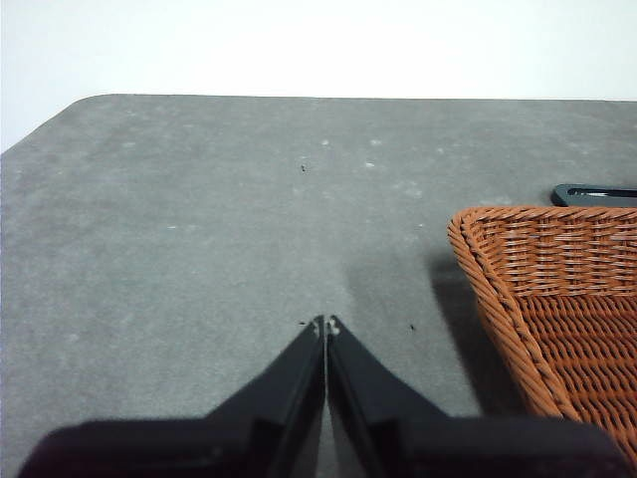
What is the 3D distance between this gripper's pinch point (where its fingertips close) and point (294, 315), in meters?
0.177

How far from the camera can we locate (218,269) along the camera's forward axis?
0.346 m

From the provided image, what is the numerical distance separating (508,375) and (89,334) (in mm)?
258

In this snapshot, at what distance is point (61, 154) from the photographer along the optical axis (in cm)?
50.9

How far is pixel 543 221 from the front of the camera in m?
0.307

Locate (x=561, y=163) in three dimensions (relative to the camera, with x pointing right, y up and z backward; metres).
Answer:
(0.279, 0.090, -0.537)

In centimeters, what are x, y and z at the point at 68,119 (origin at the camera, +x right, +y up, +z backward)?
(-34.4, 16.0, -60.6)

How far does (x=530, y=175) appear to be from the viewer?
50.5cm

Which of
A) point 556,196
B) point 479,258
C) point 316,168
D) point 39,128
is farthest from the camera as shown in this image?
point 39,128

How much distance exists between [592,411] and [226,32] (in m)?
0.648

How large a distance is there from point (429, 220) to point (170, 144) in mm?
324

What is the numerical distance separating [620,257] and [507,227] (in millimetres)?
85

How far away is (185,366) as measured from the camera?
0.875 feet

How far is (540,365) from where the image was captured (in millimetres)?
196

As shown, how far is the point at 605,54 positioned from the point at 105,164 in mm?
758

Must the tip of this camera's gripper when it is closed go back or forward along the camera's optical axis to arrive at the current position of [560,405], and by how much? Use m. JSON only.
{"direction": "forward", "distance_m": 0.049}

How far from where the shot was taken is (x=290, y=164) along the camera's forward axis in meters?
0.509

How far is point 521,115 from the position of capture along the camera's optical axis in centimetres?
68.7

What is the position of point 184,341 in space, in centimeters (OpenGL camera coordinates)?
(-8.8, -6.4, -28.3)

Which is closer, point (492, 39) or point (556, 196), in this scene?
point (556, 196)

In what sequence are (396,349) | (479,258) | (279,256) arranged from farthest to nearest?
(279,256), (396,349), (479,258)

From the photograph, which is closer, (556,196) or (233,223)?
(233,223)

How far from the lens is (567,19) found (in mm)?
693

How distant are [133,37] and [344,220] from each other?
18.64 inches

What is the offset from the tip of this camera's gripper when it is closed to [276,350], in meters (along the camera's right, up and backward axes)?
(-0.031, -0.042, -0.147)

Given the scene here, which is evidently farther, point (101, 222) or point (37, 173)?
point (37, 173)

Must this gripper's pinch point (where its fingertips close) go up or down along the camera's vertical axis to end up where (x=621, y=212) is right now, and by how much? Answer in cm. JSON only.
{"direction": "up", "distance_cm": 4.5}
